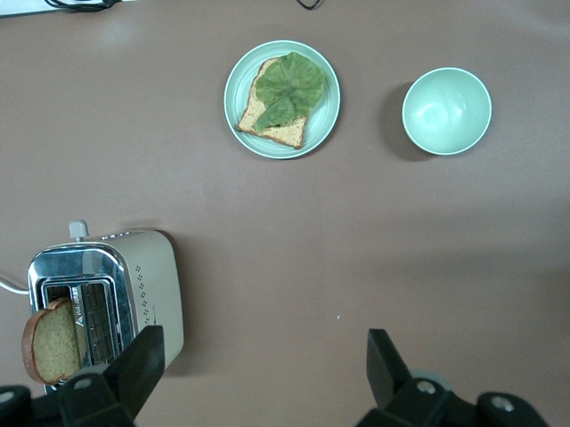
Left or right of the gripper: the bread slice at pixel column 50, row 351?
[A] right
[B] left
[B] left

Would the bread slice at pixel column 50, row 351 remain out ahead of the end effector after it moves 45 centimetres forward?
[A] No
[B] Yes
[A] No

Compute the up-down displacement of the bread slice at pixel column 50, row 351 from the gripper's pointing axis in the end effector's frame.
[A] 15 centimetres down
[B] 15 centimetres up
[A] 15 centimetres down

